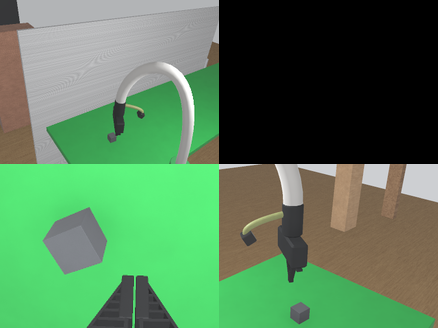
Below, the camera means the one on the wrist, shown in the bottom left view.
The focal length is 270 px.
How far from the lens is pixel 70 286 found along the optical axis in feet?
0.838

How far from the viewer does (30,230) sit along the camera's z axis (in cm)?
22.8

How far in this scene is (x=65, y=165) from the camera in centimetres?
19.4

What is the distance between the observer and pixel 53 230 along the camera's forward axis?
7.87 inches

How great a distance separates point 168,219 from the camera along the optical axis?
0.681 feet

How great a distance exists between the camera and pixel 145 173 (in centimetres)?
19.1
